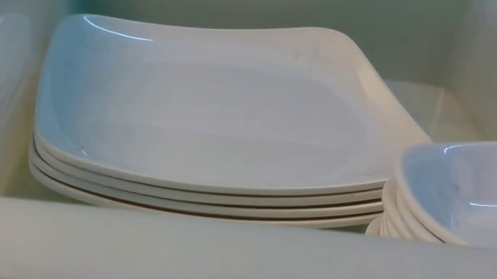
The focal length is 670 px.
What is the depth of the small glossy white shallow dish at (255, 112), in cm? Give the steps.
Real span ≈ 23.9 cm
Edge pixels: (38, 97), (412, 119)
Span in pixels = √((412 − 38)² + (119 − 97)²) = 375 px
Depth = focal length × real span / span in pixels = 670 × 23.9 / 375 = 42.7 cm
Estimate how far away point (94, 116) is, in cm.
43.3
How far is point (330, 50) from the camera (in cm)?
52.3
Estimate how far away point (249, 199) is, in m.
0.353
